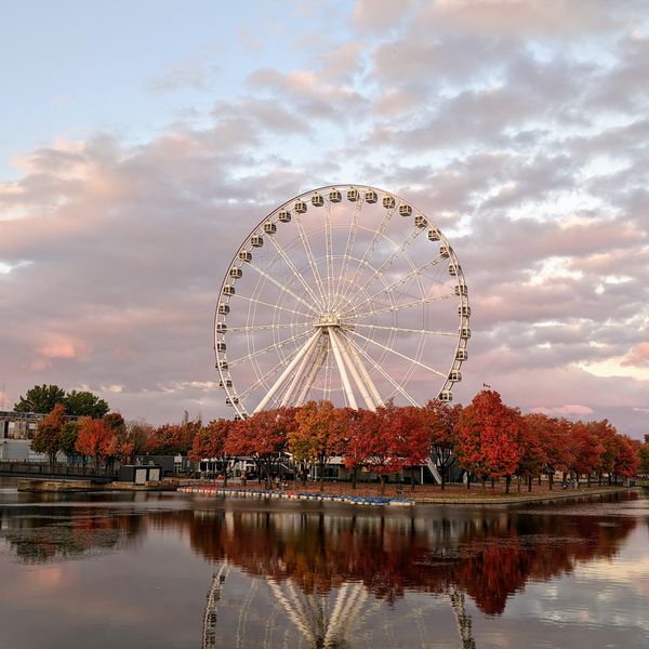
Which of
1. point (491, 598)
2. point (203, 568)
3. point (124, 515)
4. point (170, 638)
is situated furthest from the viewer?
point (124, 515)

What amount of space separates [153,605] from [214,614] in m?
2.97

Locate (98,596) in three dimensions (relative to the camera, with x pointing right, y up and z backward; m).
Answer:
(-8.53, -10.29, -29.52)

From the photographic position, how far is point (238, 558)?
3881cm

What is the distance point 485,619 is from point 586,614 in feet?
12.6

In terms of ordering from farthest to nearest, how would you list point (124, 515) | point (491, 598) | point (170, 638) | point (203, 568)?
point (124, 515) > point (203, 568) > point (491, 598) > point (170, 638)

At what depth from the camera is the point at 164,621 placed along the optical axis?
25766 mm

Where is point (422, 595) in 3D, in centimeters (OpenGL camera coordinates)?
(373, -1033, -2975)

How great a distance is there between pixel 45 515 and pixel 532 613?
46218mm

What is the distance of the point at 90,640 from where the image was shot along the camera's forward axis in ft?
76.6

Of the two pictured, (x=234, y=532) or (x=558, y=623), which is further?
(x=234, y=532)

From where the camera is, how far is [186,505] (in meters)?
75.8

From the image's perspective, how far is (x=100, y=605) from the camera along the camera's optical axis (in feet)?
92.0

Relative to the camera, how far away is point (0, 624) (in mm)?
25172

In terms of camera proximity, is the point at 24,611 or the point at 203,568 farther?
the point at 203,568

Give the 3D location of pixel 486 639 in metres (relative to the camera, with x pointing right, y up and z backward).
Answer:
(4.92, -9.59, -23.73)

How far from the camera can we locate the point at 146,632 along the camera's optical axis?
2431 centimetres

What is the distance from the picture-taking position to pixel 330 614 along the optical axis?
26.5 m

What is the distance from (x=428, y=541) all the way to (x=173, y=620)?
2301 centimetres

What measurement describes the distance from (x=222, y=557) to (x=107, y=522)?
66.7ft

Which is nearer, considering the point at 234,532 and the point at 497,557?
the point at 497,557

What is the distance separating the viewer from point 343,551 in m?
41.4

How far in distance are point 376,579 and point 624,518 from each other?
140 feet
